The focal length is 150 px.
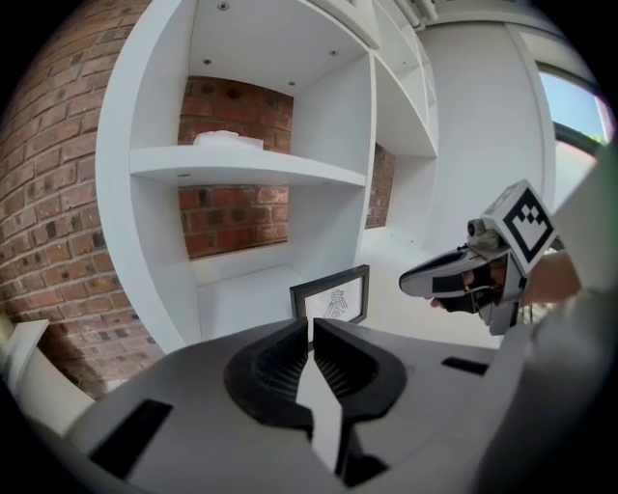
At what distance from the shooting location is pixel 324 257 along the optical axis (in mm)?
299

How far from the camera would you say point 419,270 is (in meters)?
0.155

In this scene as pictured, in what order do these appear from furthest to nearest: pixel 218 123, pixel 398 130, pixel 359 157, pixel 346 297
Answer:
pixel 398 130 > pixel 218 123 > pixel 346 297 > pixel 359 157

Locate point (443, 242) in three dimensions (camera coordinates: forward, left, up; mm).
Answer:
(613, -712, 19)

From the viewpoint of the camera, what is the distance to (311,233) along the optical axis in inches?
12.66

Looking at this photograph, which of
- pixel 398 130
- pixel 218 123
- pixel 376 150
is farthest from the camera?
pixel 376 150

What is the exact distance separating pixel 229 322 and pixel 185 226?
0.901 feet

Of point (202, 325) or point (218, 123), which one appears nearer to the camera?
point (202, 325)

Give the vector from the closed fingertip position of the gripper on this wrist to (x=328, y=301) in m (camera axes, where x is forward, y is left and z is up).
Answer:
(0.101, -0.021, -0.030)

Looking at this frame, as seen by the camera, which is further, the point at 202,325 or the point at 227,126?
the point at 227,126

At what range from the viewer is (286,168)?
0.121m

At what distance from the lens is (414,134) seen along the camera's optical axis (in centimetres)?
40.0

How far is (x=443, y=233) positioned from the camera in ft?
1.991

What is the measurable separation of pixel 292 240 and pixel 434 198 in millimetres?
772

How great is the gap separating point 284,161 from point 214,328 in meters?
0.271

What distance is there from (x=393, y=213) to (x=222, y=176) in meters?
0.905

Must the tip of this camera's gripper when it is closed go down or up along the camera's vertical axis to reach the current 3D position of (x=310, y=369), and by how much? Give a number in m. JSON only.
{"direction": "down", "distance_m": 0.123}

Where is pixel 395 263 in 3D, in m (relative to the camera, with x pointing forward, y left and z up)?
(0.527, -0.341, -0.070)

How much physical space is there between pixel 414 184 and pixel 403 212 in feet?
0.566

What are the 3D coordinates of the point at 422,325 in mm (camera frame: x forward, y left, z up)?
(242, -241, -170)

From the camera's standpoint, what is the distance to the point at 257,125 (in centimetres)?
33.2

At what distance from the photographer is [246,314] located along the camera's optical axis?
0.807 ft

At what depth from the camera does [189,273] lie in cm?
24.3

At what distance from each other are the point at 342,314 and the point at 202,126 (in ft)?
1.716

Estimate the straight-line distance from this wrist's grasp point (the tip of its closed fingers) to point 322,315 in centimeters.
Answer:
11.1

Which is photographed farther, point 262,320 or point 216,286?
point 216,286

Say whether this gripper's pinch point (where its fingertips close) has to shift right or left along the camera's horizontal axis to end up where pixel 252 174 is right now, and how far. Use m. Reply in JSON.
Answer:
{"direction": "left", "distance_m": 0.068}
